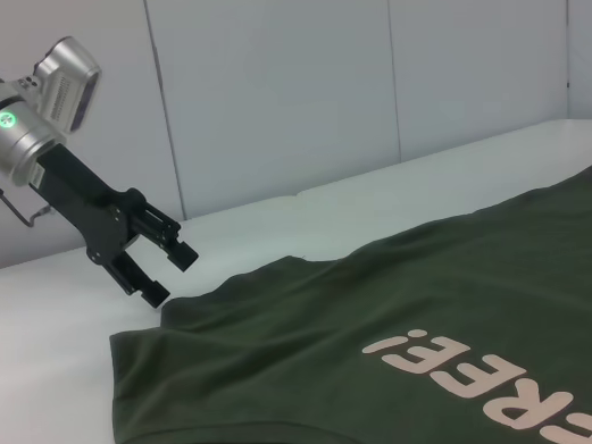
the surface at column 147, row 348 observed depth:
485 mm
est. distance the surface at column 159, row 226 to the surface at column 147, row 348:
109 mm
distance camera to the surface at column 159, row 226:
551 mm
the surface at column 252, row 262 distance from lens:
720 mm
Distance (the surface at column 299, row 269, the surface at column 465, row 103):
651 mm
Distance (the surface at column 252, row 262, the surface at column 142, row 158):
285 mm
